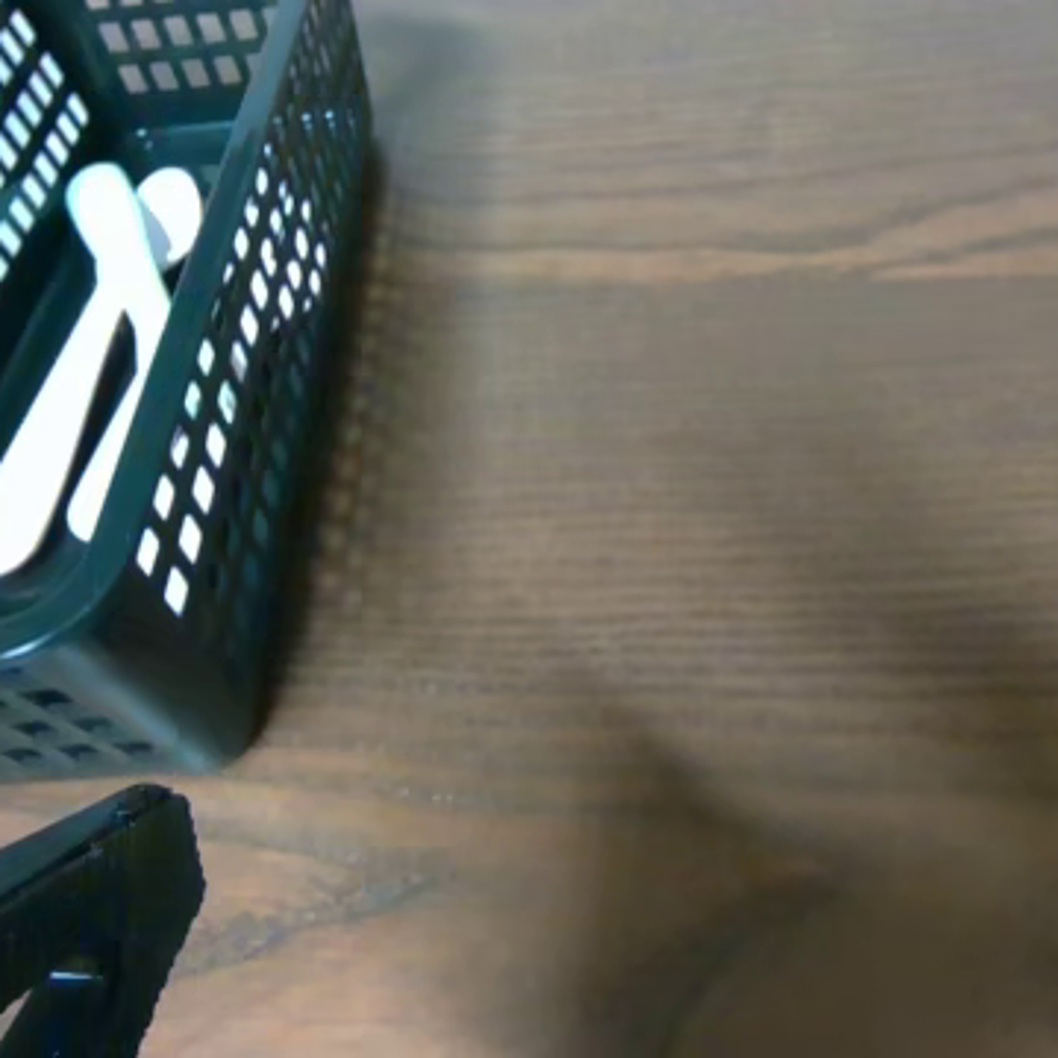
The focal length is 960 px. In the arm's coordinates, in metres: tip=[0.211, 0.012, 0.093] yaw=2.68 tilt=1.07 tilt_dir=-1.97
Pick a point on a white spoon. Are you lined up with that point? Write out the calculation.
White spoon: pixel (13, 512)
Going straight down, the gripper lands at: (694, 1042)
Error right in the picture ≈ -0.182 m
Error up in the picture ≈ 0.127 m
Picture right, in the arm's axes = (cos(yaw), sin(yaw)) = (cos(2.68), sin(2.68)) = (-0.895, 0.445)
Picture up, in the arm's axes = (-sin(yaw), cos(yaw)) = (-0.445, -0.895)
Move = error right × picture right + error up × picture up = -0.182 × (-0.895, 0.445) + 0.127 × (-0.445, -0.895) = (0.106, -0.195) m
Target = tip + move = (0.211, 0.012) + (0.106, -0.195) = (0.317, -0.183) m
Distance to move = √(0.106² + (-0.195)²) = 0.222 m
Lined up (within 0.02 m)? 0.222 ≥ 0.02, so no
